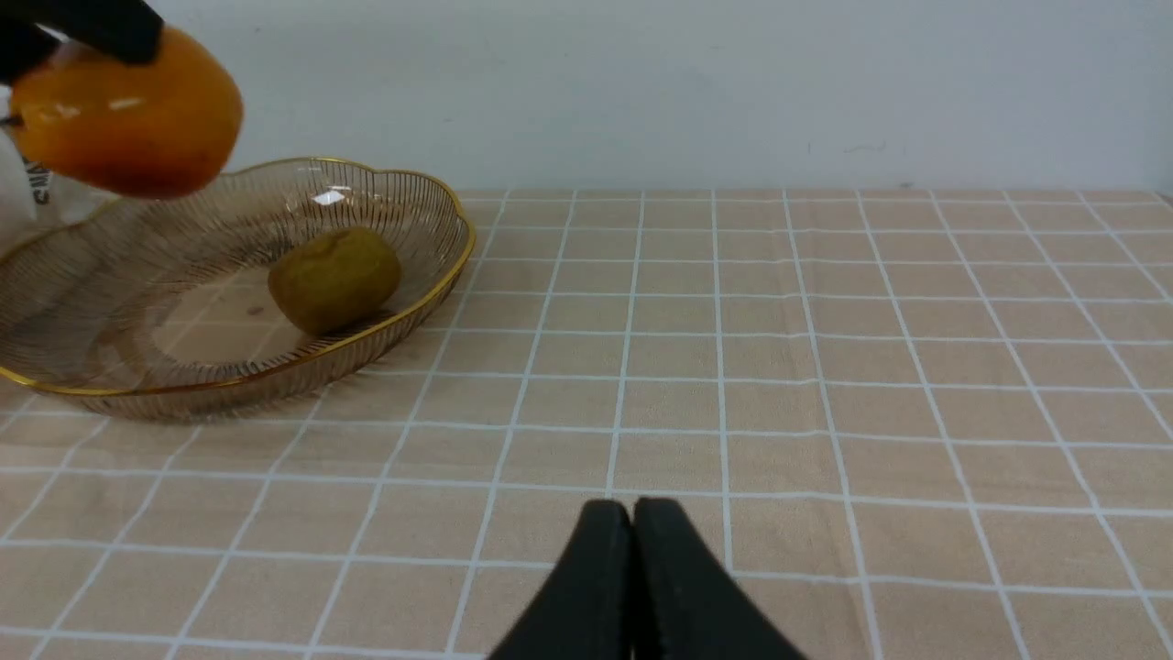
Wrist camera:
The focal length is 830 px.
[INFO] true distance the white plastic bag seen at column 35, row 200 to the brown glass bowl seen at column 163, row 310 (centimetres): 10.4
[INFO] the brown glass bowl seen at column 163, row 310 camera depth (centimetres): 47.2
